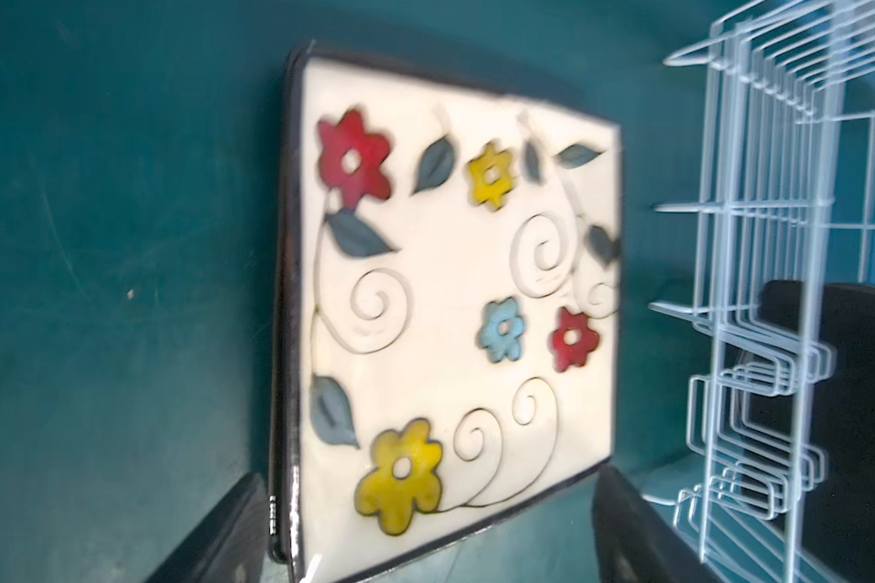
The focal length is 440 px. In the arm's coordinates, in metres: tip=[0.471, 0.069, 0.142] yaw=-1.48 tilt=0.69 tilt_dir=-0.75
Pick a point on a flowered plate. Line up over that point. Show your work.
Flowered plate: pixel (449, 328)
Spot straight below the gripper: (291, 365)
Error right in the image ≈ 0.085 m
Error up in the image ≈ 0.001 m
Image right, in the arm's axes = (cos(yaw), sin(yaw)) = (cos(-1.48), sin(-1.48)) = (0.091, -0.996)
Image up, in the arm's axes = (-sin(yaw), cos(yaw)) = (0.996, 0.091)
Move = error right * image right + error up * image up = 0.085 * (0.091, -0.996) + 0.001 * (0.996, 0.091) = (0.009, -0.085) m
Target = tip + move = (0.471, 0.069) + (0.009, -0.085) = (0.480, -0.016) m
Distance to move = sqrt(0.009^2 + (-0.085)^2) = 0.085 m
Lined up before moving (within 0.02 m)? 0.085 >= 0.02, so no
